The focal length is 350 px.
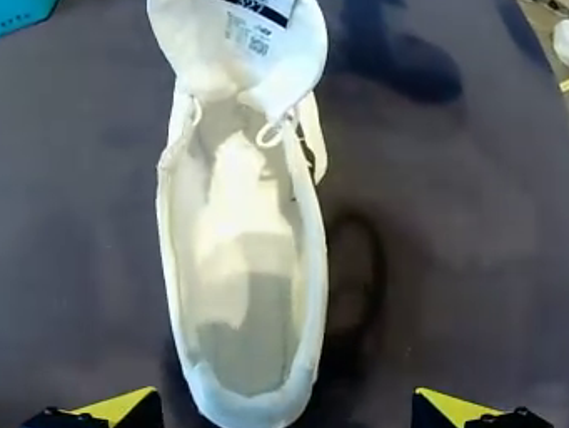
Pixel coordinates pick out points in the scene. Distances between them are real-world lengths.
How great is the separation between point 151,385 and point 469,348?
0.248m

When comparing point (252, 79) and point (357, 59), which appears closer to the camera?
point (252, 79)

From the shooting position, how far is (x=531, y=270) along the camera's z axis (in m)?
0.264

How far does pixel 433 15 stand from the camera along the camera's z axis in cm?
34.4

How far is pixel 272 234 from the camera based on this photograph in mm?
243

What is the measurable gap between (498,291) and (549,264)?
77 millimetres

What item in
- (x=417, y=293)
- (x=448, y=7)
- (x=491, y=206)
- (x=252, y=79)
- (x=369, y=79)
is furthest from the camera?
(x=448, y=7)

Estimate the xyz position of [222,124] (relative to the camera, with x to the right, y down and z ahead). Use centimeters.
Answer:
(-4.4, -6.5, 24.8)

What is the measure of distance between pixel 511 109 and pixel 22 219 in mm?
486

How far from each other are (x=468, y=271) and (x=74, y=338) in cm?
31.6

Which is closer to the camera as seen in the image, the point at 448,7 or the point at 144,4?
the point at 144,4

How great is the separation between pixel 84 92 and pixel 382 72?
0.278 meters

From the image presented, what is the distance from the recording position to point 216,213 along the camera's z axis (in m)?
0.239

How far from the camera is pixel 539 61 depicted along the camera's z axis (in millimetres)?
350

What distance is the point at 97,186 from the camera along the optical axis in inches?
10.02

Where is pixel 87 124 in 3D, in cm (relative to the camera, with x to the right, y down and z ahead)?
(-17.1, -8.3, 27.0)

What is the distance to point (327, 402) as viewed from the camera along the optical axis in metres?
0.223

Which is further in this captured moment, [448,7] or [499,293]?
[448,7]

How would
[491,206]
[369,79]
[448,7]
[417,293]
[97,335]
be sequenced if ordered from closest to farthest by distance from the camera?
[97,335], [417,293], [491,206], [369,79], [448,7]

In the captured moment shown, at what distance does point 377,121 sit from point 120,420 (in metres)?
0.283

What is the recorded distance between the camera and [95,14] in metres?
0.310

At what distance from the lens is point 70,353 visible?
216 mm

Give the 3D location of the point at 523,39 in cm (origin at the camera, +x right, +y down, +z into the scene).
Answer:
(31.9, -25.2, 35.8)
